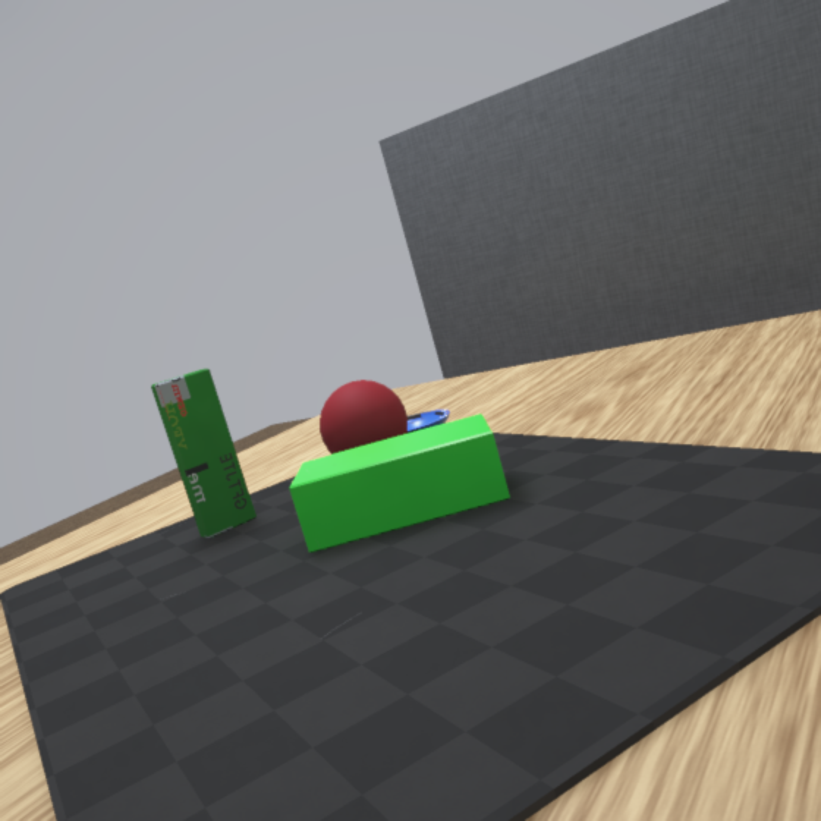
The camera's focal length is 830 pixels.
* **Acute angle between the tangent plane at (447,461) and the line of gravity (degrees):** 0
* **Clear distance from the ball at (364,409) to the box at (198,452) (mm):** 52
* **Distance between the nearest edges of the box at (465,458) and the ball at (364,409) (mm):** 61
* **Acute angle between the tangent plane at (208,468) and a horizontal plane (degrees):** 90
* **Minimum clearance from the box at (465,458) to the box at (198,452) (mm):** 55
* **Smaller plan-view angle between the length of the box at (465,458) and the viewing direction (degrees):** 88
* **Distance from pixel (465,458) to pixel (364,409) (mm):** 116
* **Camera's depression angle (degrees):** 9
